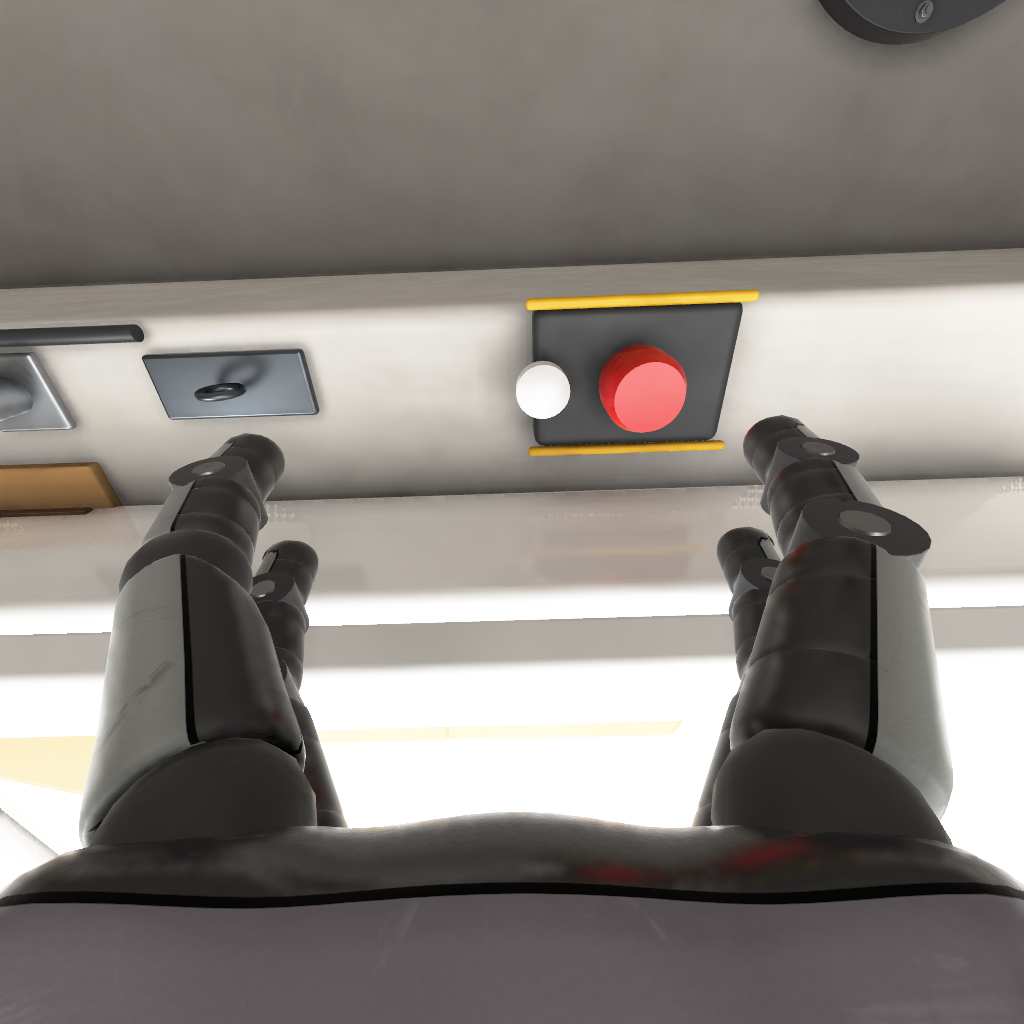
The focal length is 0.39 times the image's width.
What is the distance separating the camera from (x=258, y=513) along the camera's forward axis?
0.332ft

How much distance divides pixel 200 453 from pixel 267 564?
0.312 m

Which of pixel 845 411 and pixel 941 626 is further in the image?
pixel 845 411

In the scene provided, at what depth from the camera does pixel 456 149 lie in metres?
0.829

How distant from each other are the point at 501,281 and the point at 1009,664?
516 mm

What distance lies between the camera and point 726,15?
0.740 metres

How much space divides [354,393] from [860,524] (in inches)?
13.47

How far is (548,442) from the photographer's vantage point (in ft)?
1.097

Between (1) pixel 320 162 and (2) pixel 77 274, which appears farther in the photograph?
(2) pixel 77 274

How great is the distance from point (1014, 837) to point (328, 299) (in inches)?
30.55

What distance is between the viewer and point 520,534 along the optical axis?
1.074ft

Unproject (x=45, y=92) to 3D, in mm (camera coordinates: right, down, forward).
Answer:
(-836, -752, 786)

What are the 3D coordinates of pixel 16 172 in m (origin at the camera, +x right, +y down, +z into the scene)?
(-0.954, -0.654, 0.844)

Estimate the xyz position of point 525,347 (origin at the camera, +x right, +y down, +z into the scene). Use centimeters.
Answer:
(1.0, -12.3, 32.9)

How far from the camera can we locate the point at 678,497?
1.201 feet

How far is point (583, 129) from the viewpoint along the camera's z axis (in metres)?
0.815

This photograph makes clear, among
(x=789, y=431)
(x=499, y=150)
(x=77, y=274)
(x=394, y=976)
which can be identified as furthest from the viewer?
(x=77, y=274)

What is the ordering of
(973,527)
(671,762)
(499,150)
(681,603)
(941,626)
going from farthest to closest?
(499,150) > (671,762) > (973,527) > (681,603) > (941,626)

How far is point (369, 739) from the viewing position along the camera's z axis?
1.396ft

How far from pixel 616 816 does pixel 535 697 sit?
616mm

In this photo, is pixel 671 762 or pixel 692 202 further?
pixel 692 202

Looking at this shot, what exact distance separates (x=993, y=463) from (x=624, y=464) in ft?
1.050

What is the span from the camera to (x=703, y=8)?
0.736 metres
